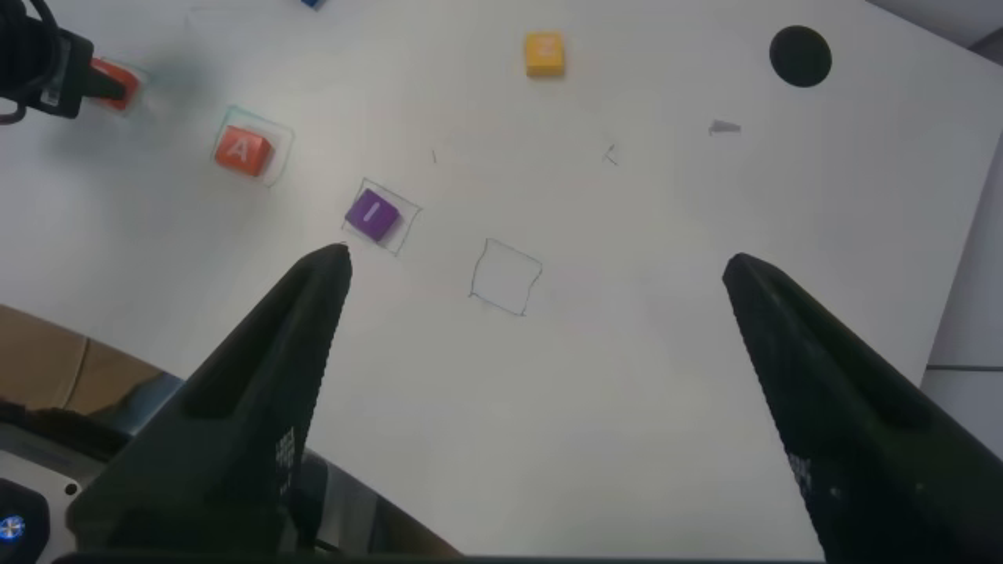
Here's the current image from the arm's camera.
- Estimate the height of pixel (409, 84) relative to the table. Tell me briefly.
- Relative to the table, the height of pixel (409, 84) is 0 cm.
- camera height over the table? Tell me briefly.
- The lens's height over the table is 41 cm.
